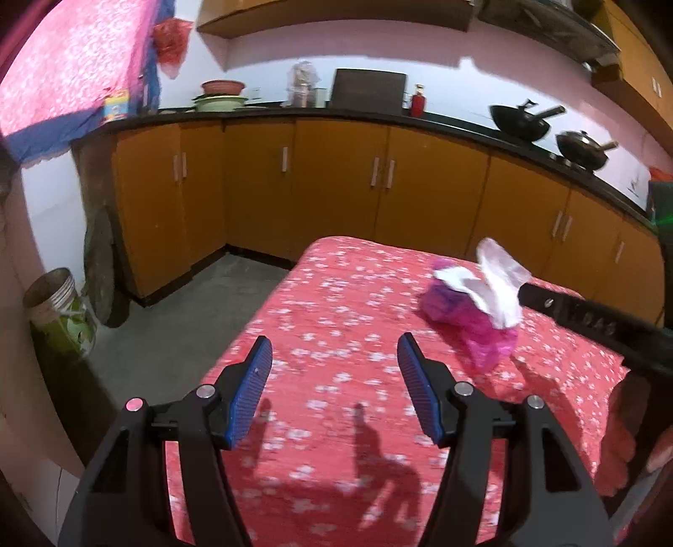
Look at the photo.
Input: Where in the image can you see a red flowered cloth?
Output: column 337, row 303
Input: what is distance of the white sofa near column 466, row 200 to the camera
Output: white sofa not visible
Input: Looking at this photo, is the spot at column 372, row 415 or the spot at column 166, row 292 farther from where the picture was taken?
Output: the spot at column 166, row 292
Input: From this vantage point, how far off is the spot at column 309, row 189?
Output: 103.8 centimetres
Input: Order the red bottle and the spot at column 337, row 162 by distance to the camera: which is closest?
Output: the spot at column 337, row 162
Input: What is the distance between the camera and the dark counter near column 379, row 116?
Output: 80.6 centimetres
